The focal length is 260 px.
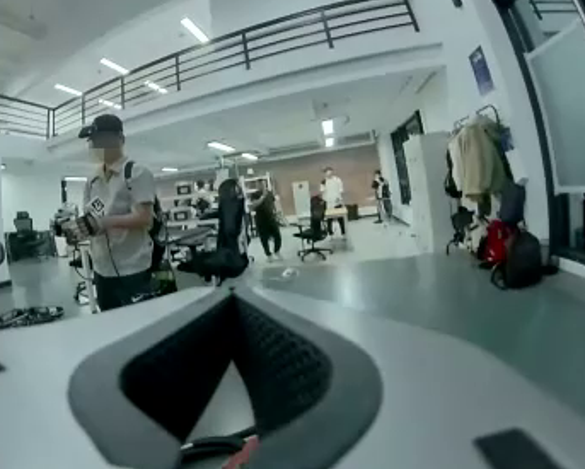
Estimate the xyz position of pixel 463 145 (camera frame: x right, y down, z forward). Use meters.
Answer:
(1.757, -0.774, 2.360)

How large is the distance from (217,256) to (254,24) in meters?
3.793

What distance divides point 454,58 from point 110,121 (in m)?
3.771

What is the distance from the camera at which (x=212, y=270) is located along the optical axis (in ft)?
7.288

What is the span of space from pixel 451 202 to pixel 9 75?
1177.8 centimetres

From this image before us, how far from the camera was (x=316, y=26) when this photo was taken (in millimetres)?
3166

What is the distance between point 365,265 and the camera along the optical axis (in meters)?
3.569

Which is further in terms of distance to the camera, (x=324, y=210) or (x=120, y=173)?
(x=324, y=210)

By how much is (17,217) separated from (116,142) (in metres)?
5.956

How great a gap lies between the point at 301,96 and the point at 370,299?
112.13 inches

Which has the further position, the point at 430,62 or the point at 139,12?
the point at 139,12

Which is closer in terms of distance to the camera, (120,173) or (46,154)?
(120,173)

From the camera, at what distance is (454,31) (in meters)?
2.306

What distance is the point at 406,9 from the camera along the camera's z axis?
2911mm

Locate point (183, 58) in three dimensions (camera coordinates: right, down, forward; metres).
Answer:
(-1.930, -3.182, 3.647)

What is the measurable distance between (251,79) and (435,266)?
3417 mm

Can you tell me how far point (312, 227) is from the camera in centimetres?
498.6

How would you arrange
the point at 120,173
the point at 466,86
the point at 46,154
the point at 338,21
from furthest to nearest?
the point at 46,154 > the point at 338,21 > the point at 466,86 > the point at 120,173

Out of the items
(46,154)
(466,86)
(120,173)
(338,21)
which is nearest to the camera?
(120,173)

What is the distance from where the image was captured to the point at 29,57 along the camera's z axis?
3521 mm

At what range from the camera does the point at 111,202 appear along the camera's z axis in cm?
107.4

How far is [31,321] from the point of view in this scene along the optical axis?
1.640 meters

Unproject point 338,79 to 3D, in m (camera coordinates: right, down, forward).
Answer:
(0.713, -2.038, 3.092)
